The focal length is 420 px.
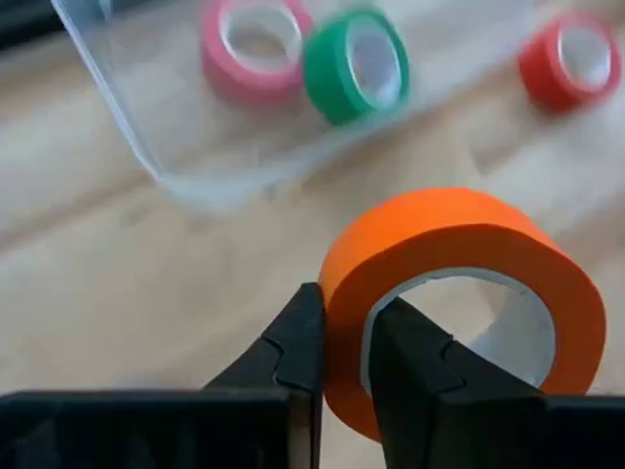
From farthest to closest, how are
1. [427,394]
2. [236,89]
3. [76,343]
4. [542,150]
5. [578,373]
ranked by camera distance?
[542,150], [236,89], [76,343], [578,373], [427,394]

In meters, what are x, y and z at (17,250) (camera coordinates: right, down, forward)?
(-0.145, 0.008, 0.202)

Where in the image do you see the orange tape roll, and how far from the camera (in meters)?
(456, 306), 0.255 meters

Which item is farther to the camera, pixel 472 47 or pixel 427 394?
pixel 472 47

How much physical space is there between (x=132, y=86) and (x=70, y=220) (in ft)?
0.265

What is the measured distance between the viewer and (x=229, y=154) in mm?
237

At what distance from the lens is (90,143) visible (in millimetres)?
220

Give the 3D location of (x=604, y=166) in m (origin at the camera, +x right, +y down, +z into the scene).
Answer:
(0.209, -0.049, 0.303)

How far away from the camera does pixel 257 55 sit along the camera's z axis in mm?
227

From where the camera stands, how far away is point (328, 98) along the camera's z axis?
0.729 ft

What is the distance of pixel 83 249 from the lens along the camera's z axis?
0.210 metres

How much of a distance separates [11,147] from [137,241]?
7.9 cm

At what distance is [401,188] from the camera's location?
260 millimetres

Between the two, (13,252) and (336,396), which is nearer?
(336,396)

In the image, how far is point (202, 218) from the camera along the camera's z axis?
8.96 inches

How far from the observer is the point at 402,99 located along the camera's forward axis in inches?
9.29

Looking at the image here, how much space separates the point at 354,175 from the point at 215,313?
114 millimetres

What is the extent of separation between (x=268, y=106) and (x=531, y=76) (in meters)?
0.188
